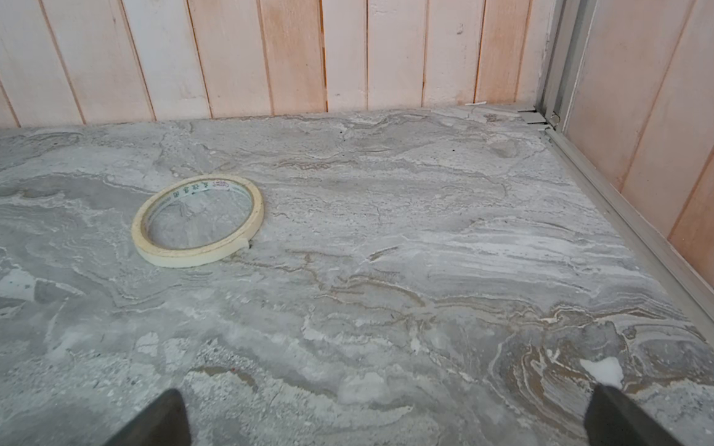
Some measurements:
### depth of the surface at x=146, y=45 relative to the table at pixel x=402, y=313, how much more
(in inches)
7.8

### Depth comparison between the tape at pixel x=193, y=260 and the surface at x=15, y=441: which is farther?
tape at pixel x=193, y=260

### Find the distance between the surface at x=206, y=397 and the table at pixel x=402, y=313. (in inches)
4.4

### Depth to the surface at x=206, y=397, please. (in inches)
9.0

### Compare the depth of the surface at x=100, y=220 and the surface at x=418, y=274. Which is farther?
surface at x=100, y=220

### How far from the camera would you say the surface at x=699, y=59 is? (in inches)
11.6

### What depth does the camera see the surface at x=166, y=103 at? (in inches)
19.4

